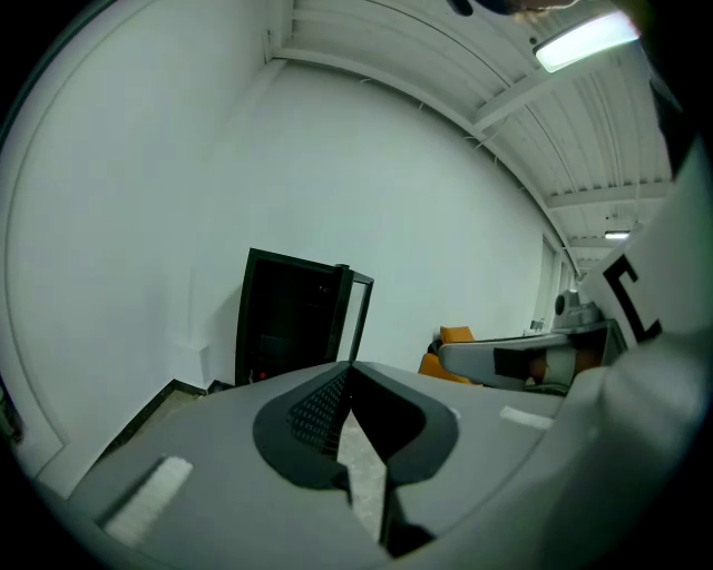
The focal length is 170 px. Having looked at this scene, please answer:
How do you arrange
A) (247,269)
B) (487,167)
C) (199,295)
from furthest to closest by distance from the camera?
(487,167) > (199,295) > (247,269)

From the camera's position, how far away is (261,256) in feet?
1.830

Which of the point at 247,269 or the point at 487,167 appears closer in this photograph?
the point at 247,269

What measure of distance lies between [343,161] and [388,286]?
0.890 metres

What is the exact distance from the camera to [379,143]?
1021 millimetres

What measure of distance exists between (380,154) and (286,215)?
2.617 feet

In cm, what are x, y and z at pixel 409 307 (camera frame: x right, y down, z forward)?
(39.1, 18.0, 117.0)

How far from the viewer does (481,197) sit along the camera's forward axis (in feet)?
4.312

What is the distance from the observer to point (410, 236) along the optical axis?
113.1cm

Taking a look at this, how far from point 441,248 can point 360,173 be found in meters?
0.817

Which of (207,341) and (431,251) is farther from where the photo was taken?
(431,251)

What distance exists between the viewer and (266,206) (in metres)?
0.873

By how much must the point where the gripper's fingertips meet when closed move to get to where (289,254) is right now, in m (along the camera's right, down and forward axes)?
(-0.392, -0.220, 0.825)

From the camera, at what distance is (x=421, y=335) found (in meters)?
1.220

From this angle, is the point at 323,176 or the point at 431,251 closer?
the point at 323,176

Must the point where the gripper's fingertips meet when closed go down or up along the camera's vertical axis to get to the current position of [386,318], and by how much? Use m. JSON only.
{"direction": "down", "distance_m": 0.195}

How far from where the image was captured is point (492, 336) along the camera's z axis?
4.914 feet

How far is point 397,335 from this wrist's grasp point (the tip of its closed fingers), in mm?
1143

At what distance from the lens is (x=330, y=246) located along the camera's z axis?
3.267ft

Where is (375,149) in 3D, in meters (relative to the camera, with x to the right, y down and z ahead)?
(0.150, -0.960, 1.019)

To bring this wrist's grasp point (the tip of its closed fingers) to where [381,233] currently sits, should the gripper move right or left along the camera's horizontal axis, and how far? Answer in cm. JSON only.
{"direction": "right", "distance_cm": 16.6}

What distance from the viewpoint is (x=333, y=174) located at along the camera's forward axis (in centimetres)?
96.2

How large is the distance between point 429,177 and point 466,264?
30.94 inches

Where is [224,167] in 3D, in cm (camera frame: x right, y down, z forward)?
(-80.5, -71.4, 75.8)

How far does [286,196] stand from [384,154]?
0.766 meters

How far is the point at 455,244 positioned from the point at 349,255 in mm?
894

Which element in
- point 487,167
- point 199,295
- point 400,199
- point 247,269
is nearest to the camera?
point 247,269
